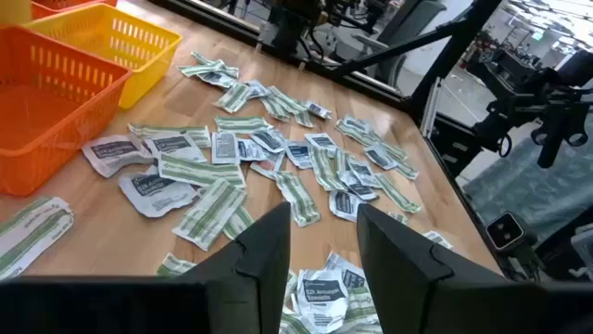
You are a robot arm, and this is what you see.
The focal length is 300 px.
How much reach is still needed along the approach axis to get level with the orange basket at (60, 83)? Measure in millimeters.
224 millimeters more.
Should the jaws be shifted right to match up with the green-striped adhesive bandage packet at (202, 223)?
nope
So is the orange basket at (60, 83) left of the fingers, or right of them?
Easy: left.
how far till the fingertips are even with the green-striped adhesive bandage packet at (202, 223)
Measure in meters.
Approx. 0.142 meters.
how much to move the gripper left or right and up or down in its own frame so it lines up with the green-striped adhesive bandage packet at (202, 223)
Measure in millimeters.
Shift 98 millimeters to the left and 83 millimeters down.
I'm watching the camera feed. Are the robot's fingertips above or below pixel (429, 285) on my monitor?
The robot's fingertips appear above pixel (429, 285) in the picture.
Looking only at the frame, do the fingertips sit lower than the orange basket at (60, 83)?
Yep.
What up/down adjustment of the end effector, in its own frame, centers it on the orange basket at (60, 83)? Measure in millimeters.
In gripper coordinates, the vertical correction needed to align with the orange basket at (60, 83) is 34 millimeters up.
